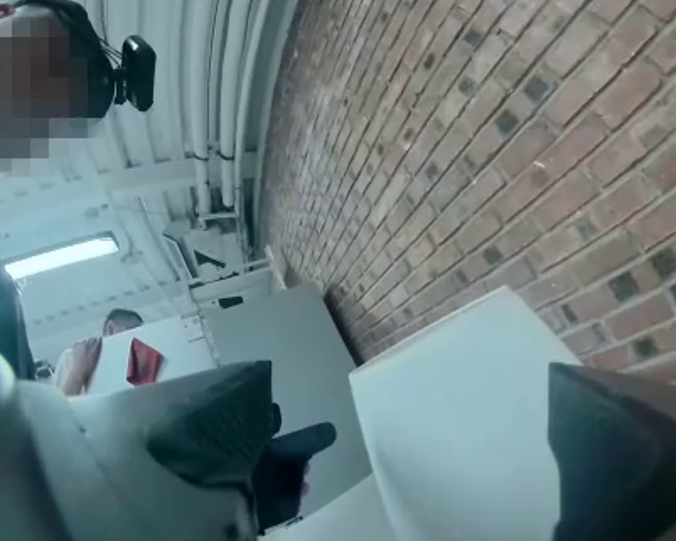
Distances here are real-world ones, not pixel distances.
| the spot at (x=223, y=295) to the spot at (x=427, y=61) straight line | 63.9 inches |
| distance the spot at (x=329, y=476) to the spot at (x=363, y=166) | 41.7 inches |
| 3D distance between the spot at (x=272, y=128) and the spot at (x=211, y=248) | 53.0 inches |
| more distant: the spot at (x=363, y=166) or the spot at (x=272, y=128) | the spot at (x=272, y=128) |
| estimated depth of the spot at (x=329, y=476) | 31.9 inches |
